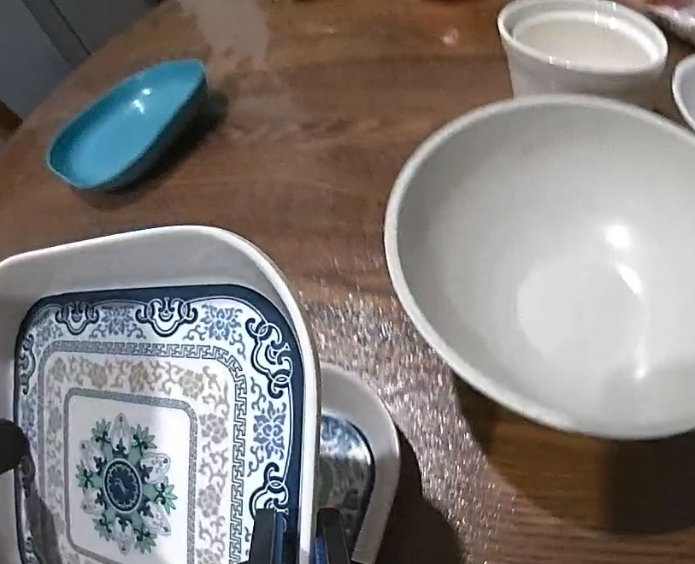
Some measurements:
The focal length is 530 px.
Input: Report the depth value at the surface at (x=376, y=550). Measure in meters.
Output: Around 0.156 m.
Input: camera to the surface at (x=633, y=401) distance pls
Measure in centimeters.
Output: Looks like 16.9 cm.
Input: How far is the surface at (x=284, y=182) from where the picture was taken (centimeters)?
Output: Somewhere near 28.9 cm.
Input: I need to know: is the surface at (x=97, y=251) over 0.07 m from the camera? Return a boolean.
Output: true
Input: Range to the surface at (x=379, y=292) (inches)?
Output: 9.0 in, roughly.
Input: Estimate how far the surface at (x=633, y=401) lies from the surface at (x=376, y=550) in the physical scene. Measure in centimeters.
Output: Approximately 10.7 cm.
